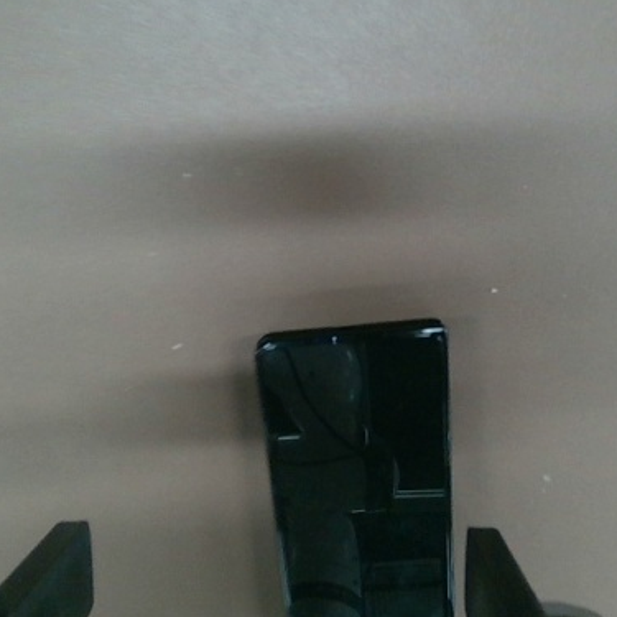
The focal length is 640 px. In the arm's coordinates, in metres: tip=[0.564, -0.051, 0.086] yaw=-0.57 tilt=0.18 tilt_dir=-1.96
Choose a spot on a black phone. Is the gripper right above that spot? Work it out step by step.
Black phone: pixel (352, 397)
Where the gripper would land: (288, 409)
Offset right in the picture ≈ 0.023 m
Offset up in the picture ≈ 0.004 m
Picture right, in the arm's axes = (cos(yaw), sin(yaw)) = (cos(-0.57), sin(-0.57)) = (0.842, -0.540)
Picture up, in the arm's axes = (-sin(yaw), cos(yaw)) = (0.540, 0.842)
Move = offset right × picture right + offset up × picture up = 0.023 × (0.842, -0.540) + 0.004 × (0.540, 0.842) = (0.022, -0.009) m
Goal = tip + move = (0.564, -0.051) + (0.022, -0.009) = (0.586, -0.060) m
Length of the move = √(0.022² + (-0.009)²) = 0.024 m
Lined up (within 0.02 m)? 0.024 ≥ 0.02, so no
